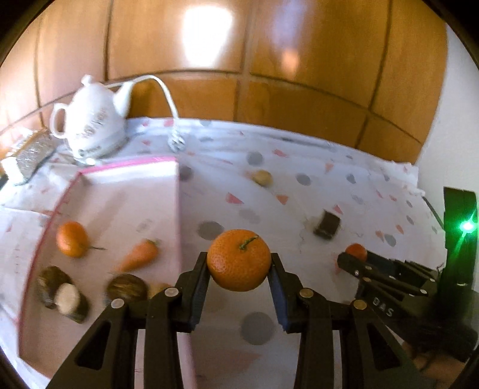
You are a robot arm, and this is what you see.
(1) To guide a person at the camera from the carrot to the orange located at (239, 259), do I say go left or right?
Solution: right
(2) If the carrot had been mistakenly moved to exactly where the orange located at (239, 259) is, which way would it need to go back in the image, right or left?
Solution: left
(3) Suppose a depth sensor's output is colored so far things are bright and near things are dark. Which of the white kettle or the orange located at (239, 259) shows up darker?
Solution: the orange
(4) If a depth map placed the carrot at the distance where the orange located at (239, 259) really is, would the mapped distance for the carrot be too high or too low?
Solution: too low
